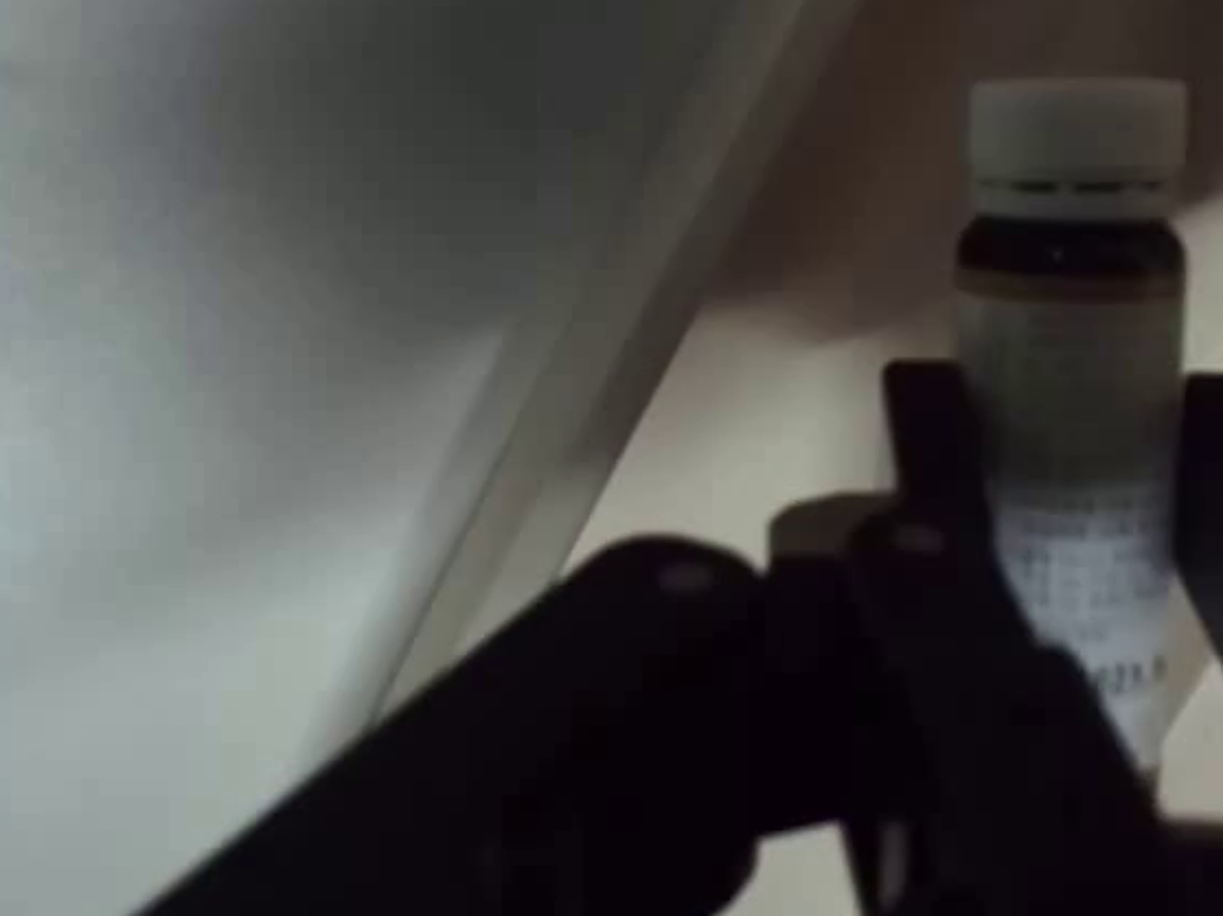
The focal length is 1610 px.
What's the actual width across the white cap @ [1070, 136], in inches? 0.5
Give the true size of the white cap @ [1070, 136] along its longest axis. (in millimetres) 21
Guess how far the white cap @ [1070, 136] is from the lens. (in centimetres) 15.4
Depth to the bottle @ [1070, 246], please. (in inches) 6.1
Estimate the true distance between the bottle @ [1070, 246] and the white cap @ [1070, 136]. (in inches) 0.4
